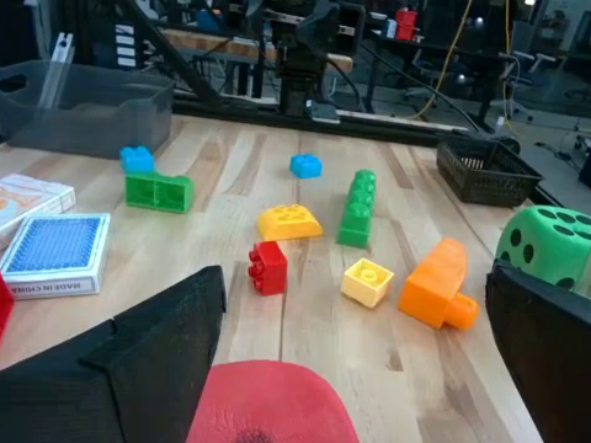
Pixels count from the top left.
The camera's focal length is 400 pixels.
Point (299, 78) sits 0.681 metres from the camera.
The distance of point (331, 151) from point (299, 78) is about 0.150 metres.
Measured from the camera, point (133, 391) is 0.066 metres away.
Point (171, 198) appears at a camera distance of 0.421 metres.
In this image, the depth of point (581, 158) is roughly 3.504 metres.
The direct distance between point (581, 158) and point (314, 275) works out to 4.157 metres.
